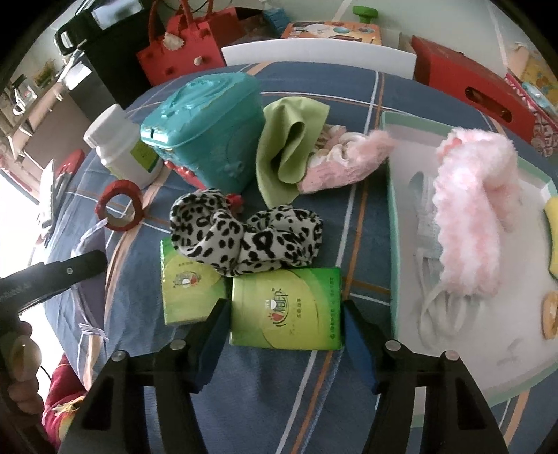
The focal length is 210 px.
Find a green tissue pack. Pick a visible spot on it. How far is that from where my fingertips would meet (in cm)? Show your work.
Where the fingertips would meet: pixel (284, 305), depth ≈ 12.9 cm
Green tissue pack: pixel (288, 309), depth ≈ 11.3 cm
Forward = object depth - fingertip depth = 11.3 - 12.9 = -1.6 cm
Right of the fingertips ≈ 0.2 cm
Down from the fingertips ≈ -0.2 cm
Distance = sqrt(forward^2 + right^2 + down^2) = sqrt((-1.6)^2 + 0.2^2 + (-0.2)^2) = 1.6 cm
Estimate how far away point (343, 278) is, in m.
0.140
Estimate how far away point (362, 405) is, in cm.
10.5
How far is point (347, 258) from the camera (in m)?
0.145
